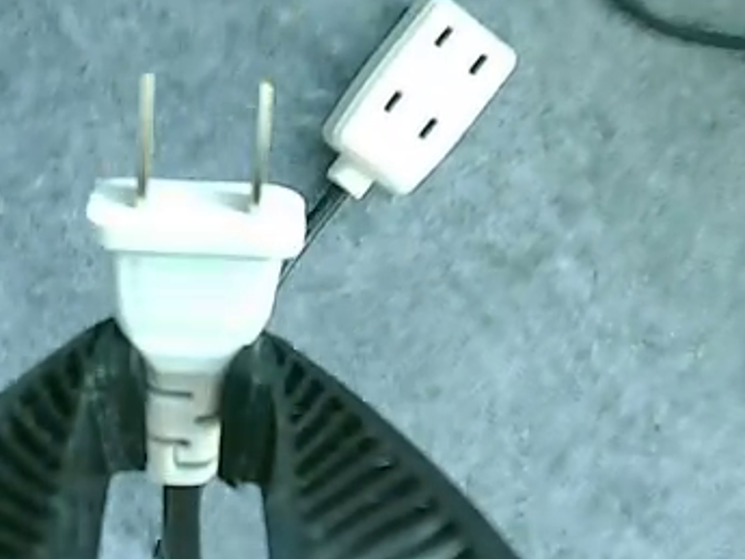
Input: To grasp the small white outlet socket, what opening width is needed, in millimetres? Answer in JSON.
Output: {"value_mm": 32}
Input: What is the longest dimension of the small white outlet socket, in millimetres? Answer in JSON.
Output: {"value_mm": 56}
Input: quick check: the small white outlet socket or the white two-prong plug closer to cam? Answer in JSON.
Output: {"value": "white two-prong plug"}
